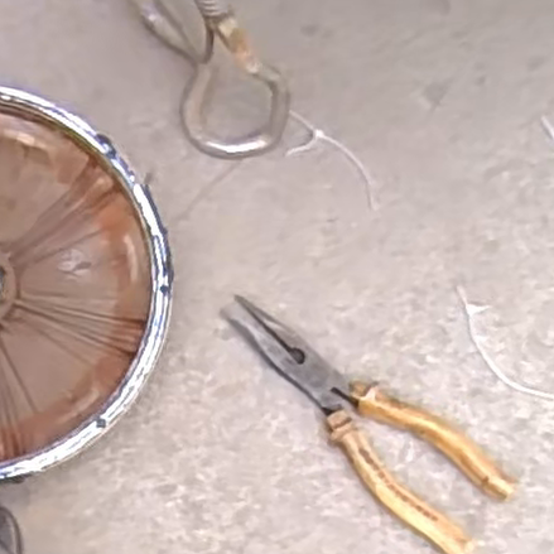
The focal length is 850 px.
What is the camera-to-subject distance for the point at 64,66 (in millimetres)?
619

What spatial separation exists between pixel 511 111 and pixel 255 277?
0.670 ft

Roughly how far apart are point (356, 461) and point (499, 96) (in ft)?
0.893

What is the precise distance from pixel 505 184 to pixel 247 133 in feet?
0.553

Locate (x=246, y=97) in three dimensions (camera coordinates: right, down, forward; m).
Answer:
(-0.019, -0.114, 0.582)

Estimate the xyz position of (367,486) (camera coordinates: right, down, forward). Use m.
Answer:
(0.050, 0.116, 0.459)

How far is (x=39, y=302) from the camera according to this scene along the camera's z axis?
49.5 cm

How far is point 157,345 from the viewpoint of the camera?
0.477m

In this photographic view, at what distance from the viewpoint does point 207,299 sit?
1.726ft

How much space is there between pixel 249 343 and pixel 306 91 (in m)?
0.188

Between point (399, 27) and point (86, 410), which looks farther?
point (399, 27)

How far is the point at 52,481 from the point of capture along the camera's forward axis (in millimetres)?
477

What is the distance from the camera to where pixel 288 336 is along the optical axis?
0.502 meters

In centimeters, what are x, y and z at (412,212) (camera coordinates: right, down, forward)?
(8.6, -3.9, 54.6)

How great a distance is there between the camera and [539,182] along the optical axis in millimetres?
553

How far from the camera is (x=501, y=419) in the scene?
0.484 meters

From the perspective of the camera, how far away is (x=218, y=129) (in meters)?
0.576

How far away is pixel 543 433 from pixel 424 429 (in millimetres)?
71

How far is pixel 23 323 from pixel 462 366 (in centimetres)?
25.5
